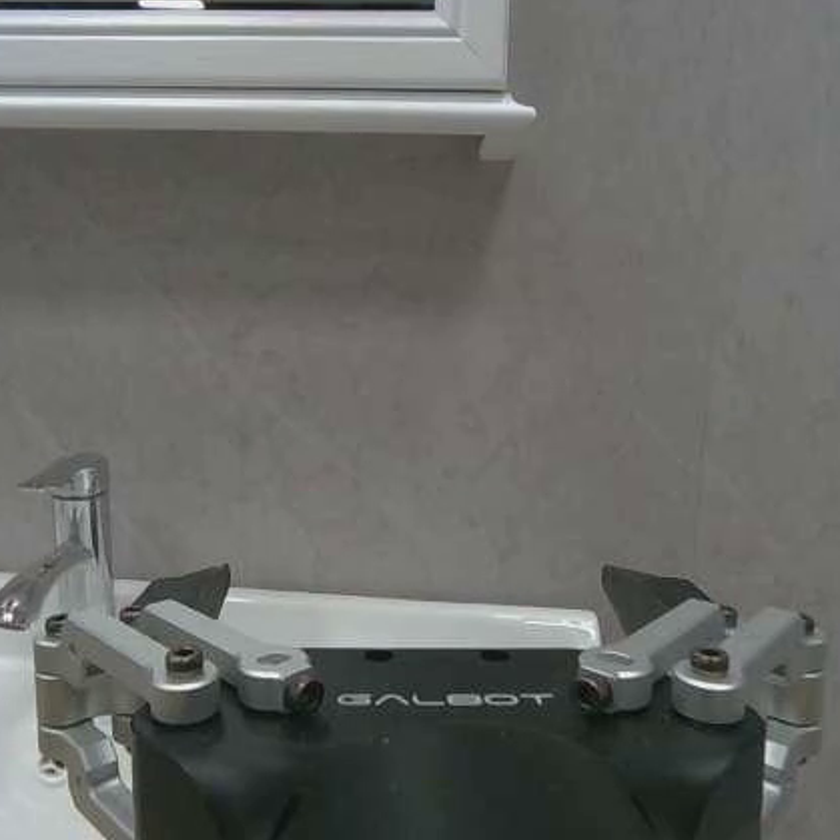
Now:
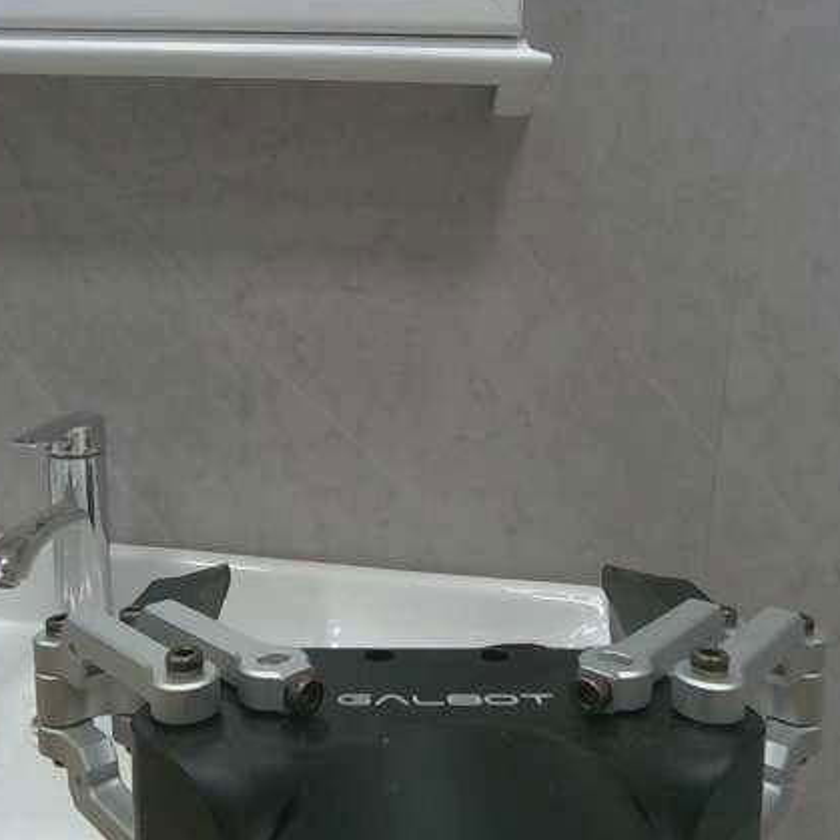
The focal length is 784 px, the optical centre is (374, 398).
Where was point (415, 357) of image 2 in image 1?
[408, 392]
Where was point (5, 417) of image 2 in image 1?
[6, 458]
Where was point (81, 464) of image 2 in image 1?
[85, 504]
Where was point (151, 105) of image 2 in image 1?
[147, 153]
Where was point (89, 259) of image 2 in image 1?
[88, 302]
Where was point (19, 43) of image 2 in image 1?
[21, 101]
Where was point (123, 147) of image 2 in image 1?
[120, 194]
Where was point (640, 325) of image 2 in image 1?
[623, 357]
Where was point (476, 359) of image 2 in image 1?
[466, 393]
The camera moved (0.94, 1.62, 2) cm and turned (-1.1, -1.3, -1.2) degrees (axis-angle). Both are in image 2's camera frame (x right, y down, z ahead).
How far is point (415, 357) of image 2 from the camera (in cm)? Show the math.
Same point in image 1: (408, 392)
Lens distortion: small
With the camera's turn undone = (408, 392) rotated by (1.1, 1.3, 1.2) degrees = (426, 378)
Shift in y = 378 − 357 = 21 px
Pixels from centre = 378 − 398 = -20 px
Depth = (focal length × move down − pixels from centre × move ahead) ÷ shift = (784 × 1.62 − (-20) × 2) ÷ 21 = (1270.08 − (-40)) ÷ 21 = 1310.08 ÷ 21 = 62.4 cm
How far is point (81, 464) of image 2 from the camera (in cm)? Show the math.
Same point in image 1: (85, 504)
Lens distortion: small
With the camera's turn undone = (85, 504) rotated by (1.1, 1.3, 1.2) degrees = (104, 482)
Shift in x = 104 − 81 = 23 px
Pixels from centre = 104 − 374 = -270 px
Depth = (focal length × move right − pixels from centre × move ahead) ÷ shift = (784 × 0.94 − (-270) × 2) ÷ 23 = (736.96 − (-540)) ÷ 23 = 1276.96 ÷ 23 = 55.5 cm
